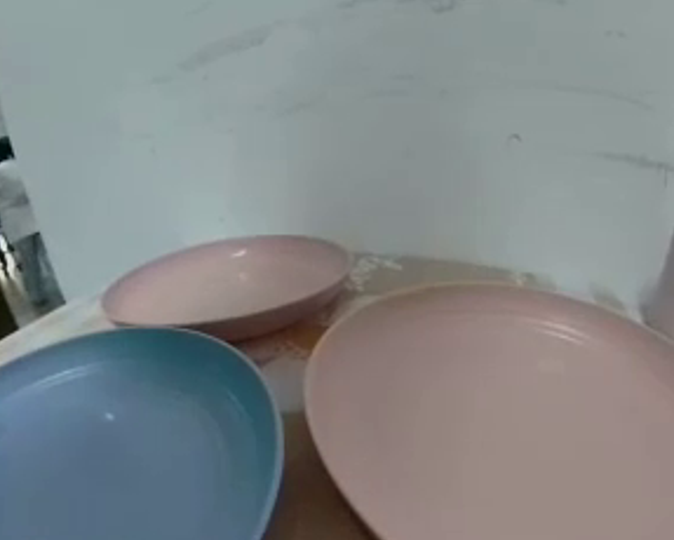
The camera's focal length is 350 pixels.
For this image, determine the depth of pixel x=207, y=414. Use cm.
15cm.
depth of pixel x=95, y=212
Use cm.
66cm.
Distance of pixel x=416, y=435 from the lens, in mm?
177mm.
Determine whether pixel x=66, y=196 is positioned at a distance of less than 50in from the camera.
Yes.
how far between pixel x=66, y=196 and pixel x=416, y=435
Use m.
0.86m.
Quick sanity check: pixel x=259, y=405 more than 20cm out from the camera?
No.
